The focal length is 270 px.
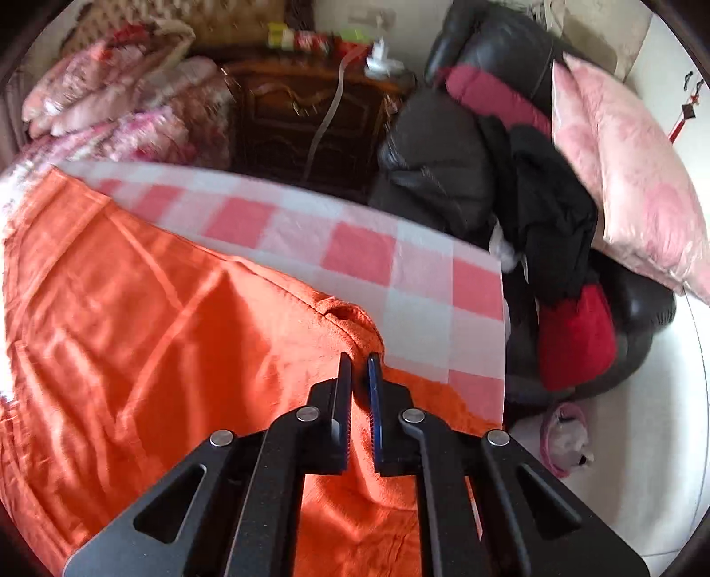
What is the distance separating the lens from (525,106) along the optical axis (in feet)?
1.512

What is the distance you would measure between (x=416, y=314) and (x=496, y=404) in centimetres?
9.7

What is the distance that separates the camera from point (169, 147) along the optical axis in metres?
0.525

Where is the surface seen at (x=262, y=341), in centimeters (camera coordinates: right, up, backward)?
(-5.7, -2.7, -15.5)

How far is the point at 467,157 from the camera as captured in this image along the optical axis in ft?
1.215

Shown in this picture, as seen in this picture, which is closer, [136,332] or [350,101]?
[136,332]

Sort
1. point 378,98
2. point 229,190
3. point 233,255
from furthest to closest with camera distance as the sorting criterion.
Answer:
1. point 378,98
2. point 229,190
3. point 233,255

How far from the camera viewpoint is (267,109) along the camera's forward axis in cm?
66.0

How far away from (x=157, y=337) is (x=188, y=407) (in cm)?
5.6

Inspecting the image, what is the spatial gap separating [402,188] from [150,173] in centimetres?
34.5

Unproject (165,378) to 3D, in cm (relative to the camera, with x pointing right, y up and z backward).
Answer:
(-11.4, -4.9, -12.8)

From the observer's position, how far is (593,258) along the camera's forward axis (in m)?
0.356

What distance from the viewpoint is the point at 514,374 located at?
0.529 metres

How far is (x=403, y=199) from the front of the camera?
37.5cm

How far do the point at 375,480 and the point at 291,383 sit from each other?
0.070 meters

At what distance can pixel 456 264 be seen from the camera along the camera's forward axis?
24.4 cm

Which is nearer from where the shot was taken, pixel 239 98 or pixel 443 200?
pixel 443 200
